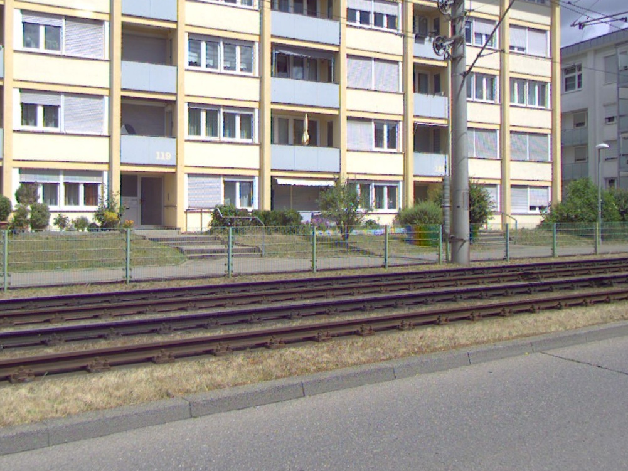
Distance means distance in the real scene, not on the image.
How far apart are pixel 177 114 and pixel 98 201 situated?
4774 mm

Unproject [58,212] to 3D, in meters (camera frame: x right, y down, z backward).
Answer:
(-8.16, -0.69, -18.74)

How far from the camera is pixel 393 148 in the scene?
2890 centimetres

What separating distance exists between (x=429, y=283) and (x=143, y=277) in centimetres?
611

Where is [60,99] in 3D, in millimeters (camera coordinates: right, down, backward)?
(-8855, -4584, -20390)

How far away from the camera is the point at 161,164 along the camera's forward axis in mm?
22386

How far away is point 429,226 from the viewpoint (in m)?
23.1

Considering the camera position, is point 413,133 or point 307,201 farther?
point 413,133

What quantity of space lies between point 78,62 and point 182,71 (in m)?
4.04

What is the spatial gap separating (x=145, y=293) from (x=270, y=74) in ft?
51.1

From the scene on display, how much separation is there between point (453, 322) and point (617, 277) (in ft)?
28.4

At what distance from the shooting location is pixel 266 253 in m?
18.4

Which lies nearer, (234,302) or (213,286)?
(234,302)

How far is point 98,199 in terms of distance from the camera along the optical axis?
21.4 metres

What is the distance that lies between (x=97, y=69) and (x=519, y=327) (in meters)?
17.8

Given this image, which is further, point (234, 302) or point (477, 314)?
point (234, 302)

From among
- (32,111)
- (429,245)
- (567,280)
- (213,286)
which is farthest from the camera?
(429,245)

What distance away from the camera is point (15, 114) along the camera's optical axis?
64.0 feet

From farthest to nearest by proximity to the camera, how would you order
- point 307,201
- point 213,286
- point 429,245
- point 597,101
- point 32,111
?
point 597,101 → point 307,201 → point 429,245 → point 32,111 → point 213,286

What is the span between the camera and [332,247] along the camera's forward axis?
2017 centimetres

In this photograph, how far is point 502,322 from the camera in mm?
8610

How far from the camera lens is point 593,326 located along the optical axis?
25.5 ft

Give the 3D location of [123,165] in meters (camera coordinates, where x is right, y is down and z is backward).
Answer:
(-6.94, -2.45, -21.63)
